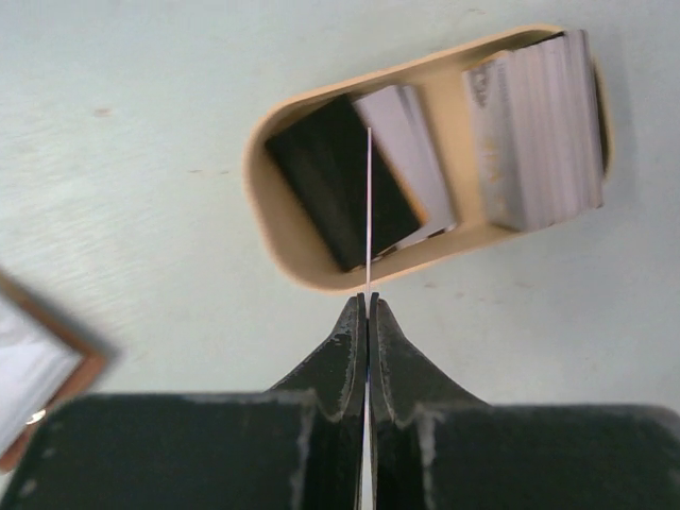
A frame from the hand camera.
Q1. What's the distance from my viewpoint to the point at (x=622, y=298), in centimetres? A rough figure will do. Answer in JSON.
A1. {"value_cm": 29}

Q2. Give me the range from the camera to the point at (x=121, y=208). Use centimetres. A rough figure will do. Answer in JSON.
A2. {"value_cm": 27}

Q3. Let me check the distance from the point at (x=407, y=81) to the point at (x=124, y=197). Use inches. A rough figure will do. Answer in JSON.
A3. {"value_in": 7}

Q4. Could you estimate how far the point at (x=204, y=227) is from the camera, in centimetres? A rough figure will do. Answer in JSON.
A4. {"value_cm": 27}

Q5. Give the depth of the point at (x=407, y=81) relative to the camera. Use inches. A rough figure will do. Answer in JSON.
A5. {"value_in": 10}

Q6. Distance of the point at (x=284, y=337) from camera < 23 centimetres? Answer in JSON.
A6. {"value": false}

